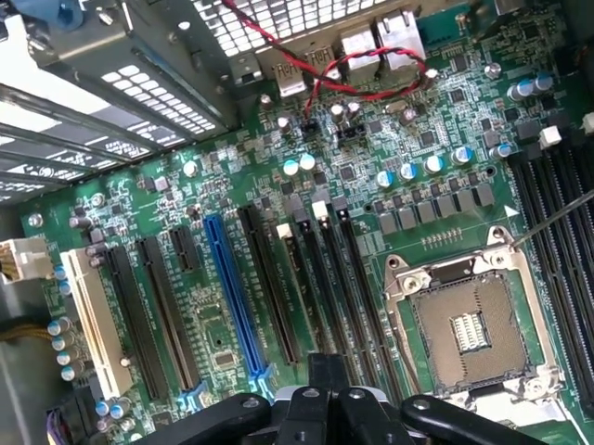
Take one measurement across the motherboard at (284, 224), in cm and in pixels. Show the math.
Actual size ≈ 28.7 cm
Endpoints: (24, 226), (526, 223)
Size in pixels = √((526 − 24)² + (226 − 223)²) = 502 px
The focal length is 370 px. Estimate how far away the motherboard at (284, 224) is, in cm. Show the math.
Distance from the camera = focal length × actual size / size in pixels = 370 × 28.7 / 502 = 21.2 cm
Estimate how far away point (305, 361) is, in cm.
20.5
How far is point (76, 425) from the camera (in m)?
0.200
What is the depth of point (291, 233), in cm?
20.2
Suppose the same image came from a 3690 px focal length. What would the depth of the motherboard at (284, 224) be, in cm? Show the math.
Distance from the camera = focal length × actual size / size in pixels = 3690 × 28.7 / 502 = 211.0 cm
